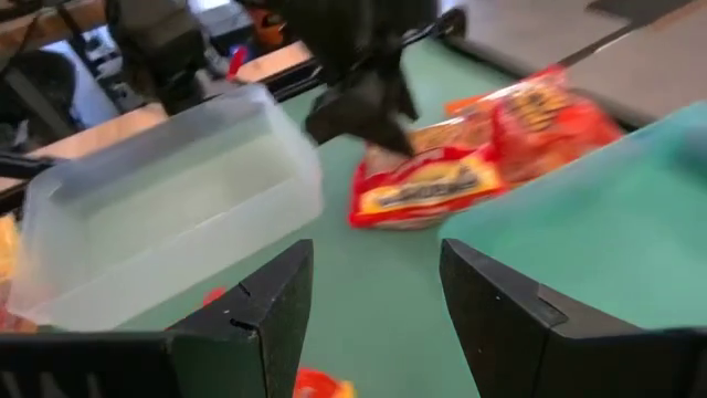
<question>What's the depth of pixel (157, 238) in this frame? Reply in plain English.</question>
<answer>The distance from the camera to pixel (157, 238) is 14 in.</answer>
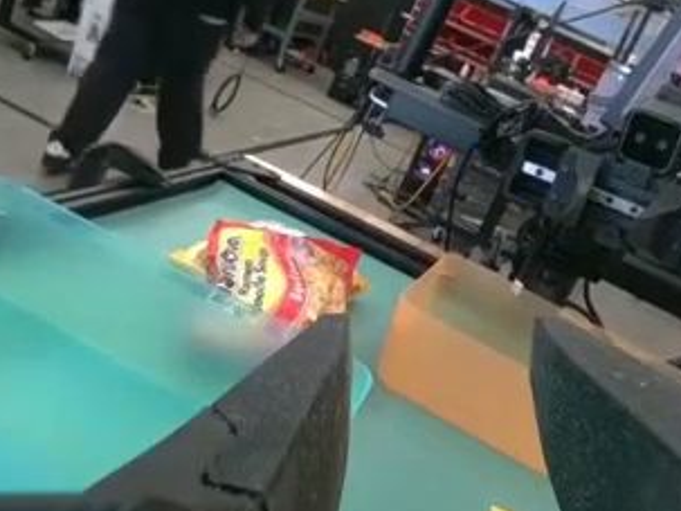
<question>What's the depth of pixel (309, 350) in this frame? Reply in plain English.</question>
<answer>The distance from the camera to pixel (309, 350) is 4 in.</answer>
